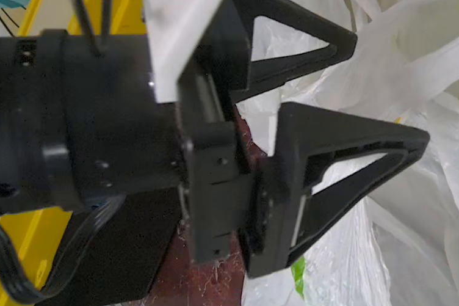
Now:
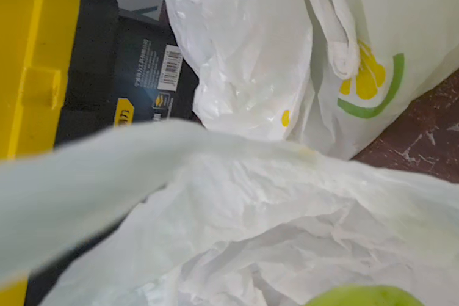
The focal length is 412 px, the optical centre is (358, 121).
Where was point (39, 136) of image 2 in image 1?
hidden
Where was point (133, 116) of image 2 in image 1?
hidden
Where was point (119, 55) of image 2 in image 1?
hidden
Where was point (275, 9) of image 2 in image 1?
hidden
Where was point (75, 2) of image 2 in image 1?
out of view
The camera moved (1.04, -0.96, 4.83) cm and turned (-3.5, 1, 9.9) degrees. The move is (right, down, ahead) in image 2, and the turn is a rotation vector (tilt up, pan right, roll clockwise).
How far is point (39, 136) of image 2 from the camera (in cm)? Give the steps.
Same point in image 1: hidden, so can't triangulate
Depth ≈ 32.4 cm
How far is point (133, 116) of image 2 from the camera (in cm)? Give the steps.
Same point in image 1: hidden, so can't triangulate
Depth ≈ 38.8 cm
